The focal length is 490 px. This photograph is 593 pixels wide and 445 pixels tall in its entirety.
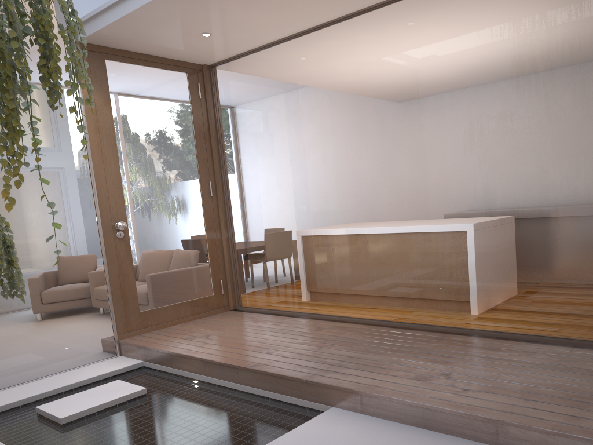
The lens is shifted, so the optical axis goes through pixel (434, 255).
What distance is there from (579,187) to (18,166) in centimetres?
263

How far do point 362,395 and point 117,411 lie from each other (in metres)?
1.71

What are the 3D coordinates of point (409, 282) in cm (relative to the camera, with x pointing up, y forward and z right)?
(-21, 381, -18)

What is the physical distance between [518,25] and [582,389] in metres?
2.22

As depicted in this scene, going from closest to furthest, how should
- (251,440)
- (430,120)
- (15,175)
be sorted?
(15,175)
(251,440)
(430,120)

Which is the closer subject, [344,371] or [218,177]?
[344,371]

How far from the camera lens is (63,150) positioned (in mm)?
3827

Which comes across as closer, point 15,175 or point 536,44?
point 15,175

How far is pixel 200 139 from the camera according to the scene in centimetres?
476

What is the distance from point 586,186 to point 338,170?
2.07 m

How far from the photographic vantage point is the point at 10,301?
3.57 meters

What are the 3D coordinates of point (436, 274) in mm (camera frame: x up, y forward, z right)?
(-142, 3657, 28)

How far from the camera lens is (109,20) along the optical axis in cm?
359

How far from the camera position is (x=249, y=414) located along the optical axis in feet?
9.54

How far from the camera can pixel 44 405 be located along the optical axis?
3175mm

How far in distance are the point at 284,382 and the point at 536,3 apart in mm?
2773

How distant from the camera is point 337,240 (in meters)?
4.17

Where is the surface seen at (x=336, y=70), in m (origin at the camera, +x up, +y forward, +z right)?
(1.49, 3.92, -0.81)

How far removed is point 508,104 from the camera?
3.17m

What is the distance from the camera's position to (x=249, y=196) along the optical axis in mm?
4736

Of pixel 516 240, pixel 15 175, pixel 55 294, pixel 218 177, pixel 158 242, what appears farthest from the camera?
pixel 218 177

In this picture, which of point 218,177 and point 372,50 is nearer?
point 372,50

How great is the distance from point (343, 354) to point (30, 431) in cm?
187
